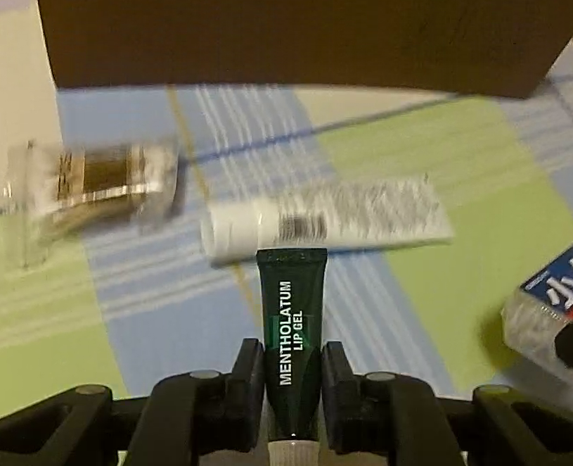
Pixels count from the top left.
### The surface at x=322, y=134 is further than the white tube at pixel x=327, y=218 by how much, in millimeters?
51 millimeters

### What's the range from the camera to the dark green lip gel tube at pixel x=293, y=325, in millimeters?
127 millimeters

### How far off is the white tube at pixel x=327, y=218 from the dark green lip gel tube at pixel x=293, y=325, in millimeters?
126 millimeters

### Depth estimate for the surface at x=17, y=297, please. In millimeters, please.
218 millimeters

### What's the straight distance from the surface at x=322, y=134 over to the surface at x=66, y=54, in millimeters?
152 millimeters

### camera to the surface at x=66, y=54 distance pls
In millimeters, please.
258 millimeters

### What's the z-distance of the surface at x=374, y=270 from the camera, in millimeters?
259 millimeters

### Tell me how far it is between the surface at x=538, y=56 and the surface at x=374, y=270. In millimeters, please.
191 millimeters

